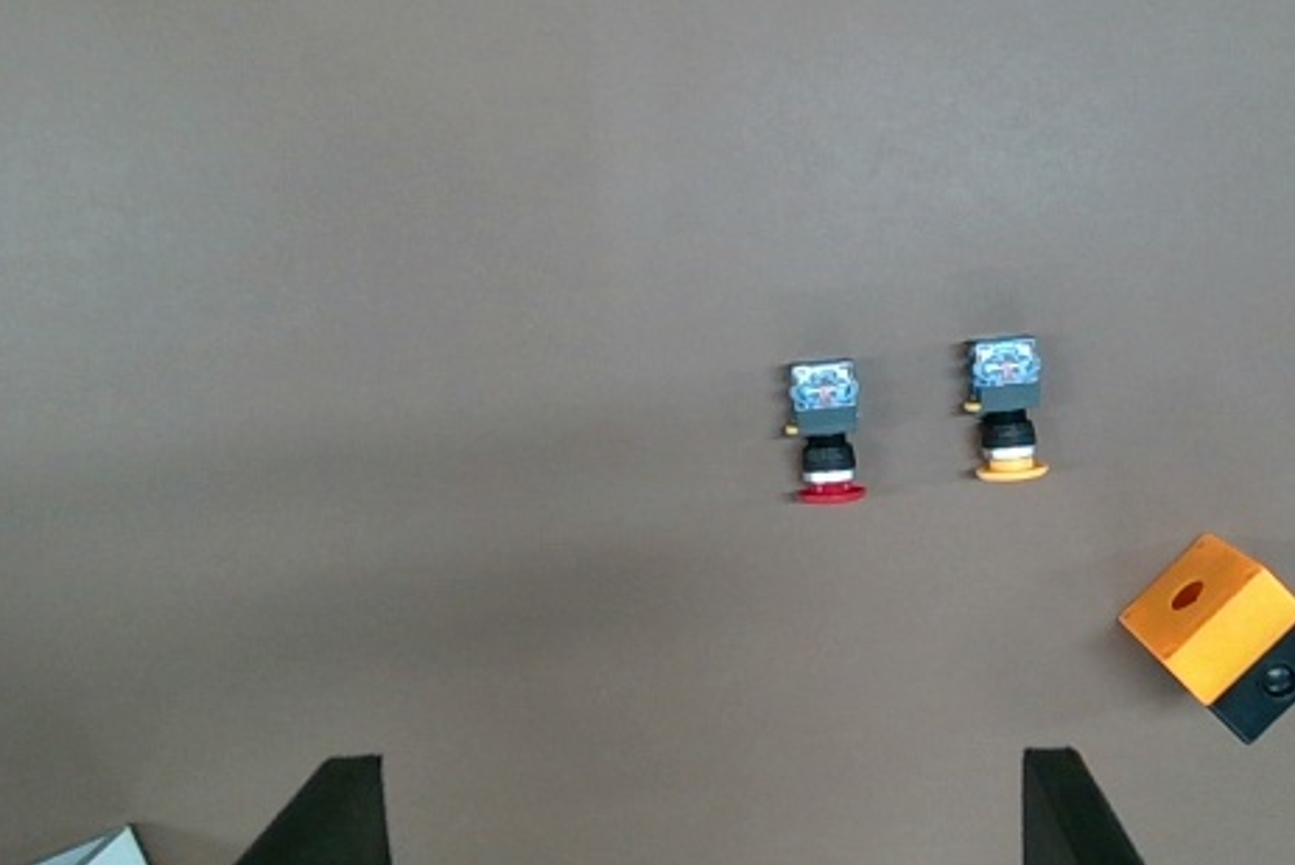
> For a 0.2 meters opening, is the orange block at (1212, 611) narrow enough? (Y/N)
Y
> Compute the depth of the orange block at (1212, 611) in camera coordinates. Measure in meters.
0.554
